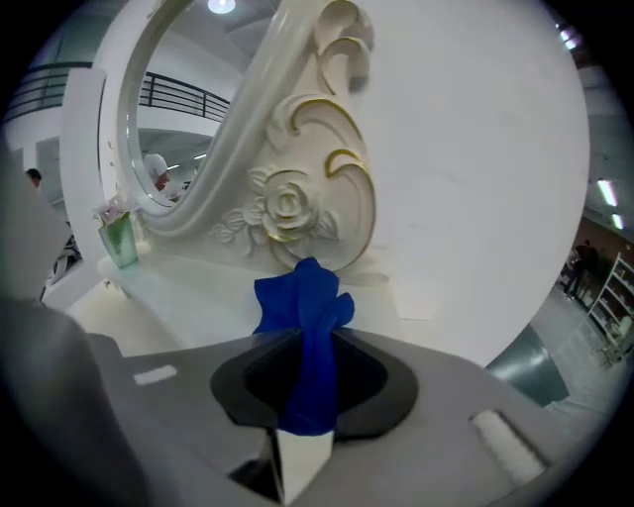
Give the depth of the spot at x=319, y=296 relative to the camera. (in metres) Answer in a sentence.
It's roughly 0.112 meters from the lens.
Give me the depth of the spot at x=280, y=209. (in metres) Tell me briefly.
Somewhere near 0.140 meters.
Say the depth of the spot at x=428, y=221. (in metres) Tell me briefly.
Somewhere near 0.168 meters.
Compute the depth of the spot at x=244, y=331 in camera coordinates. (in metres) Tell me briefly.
Approximately 0.125 meters.
